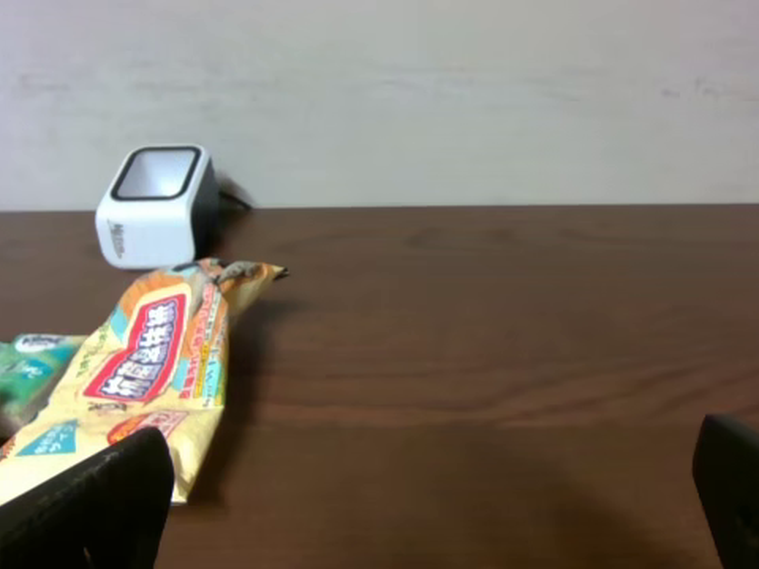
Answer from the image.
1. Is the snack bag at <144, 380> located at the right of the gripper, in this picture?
No.
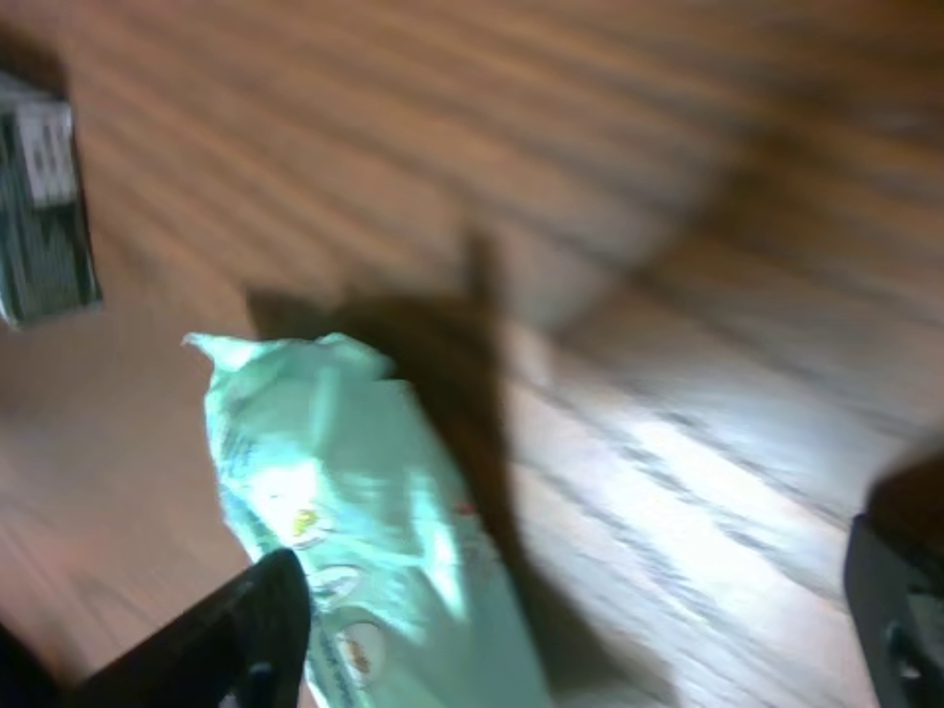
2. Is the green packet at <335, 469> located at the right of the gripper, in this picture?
No.
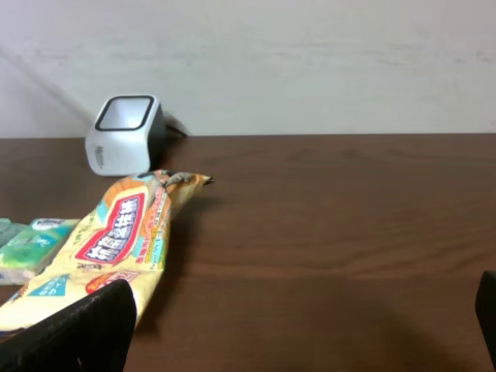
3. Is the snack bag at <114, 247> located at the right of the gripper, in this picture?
No.
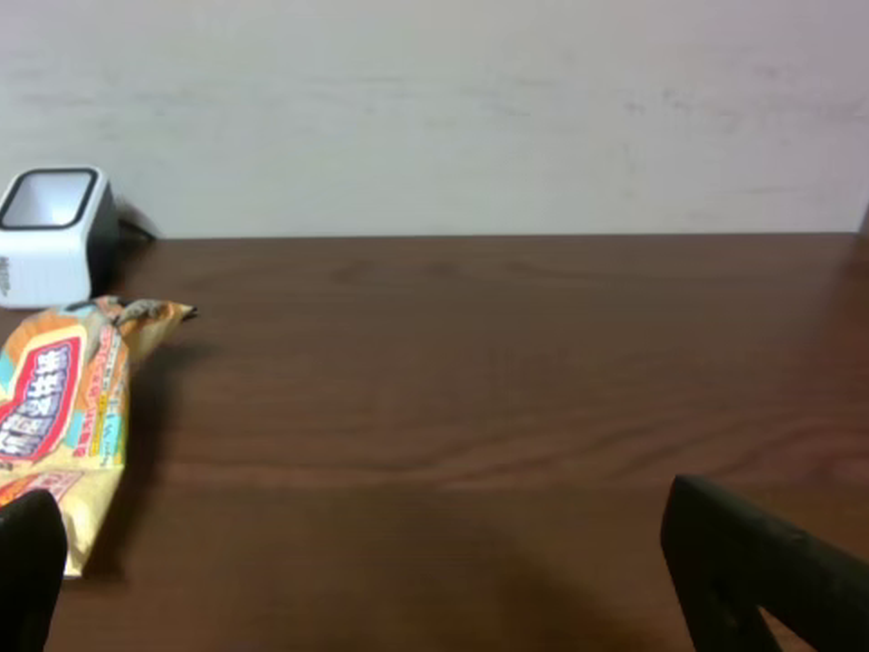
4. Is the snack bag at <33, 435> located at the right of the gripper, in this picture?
No.
